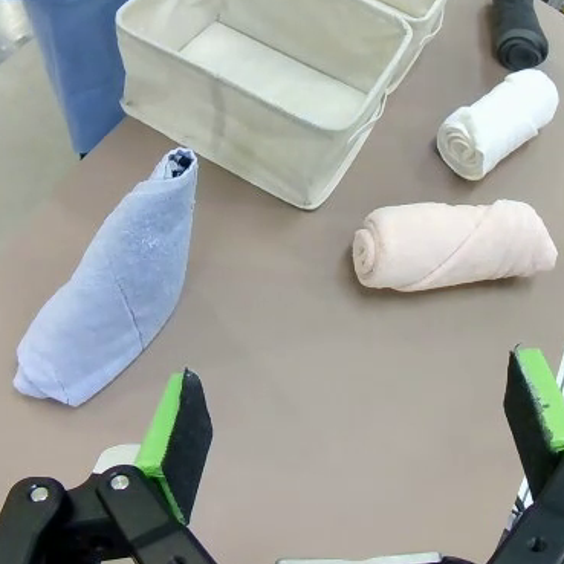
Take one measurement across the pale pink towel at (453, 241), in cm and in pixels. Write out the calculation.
Physical span: about 8.5 cm
Edge pixels: (449, 205), (458, 284)
Span in pixels = sqrt((458 - 449)^2 + (284 - 205)^2) = 80 px
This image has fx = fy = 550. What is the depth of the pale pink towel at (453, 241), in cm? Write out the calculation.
Distance = focal length * physical span / span in pixels = 550 * 8.5 / 80 = 58.4 cm
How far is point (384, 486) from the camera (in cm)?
48.4
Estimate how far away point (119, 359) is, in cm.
47.1
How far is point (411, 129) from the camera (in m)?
0.723
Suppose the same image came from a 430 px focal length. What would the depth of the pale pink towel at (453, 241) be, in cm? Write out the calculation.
Distance = focal length * physical span / span in pixels = 430 * 8.5 / 80 = 45.7 cm
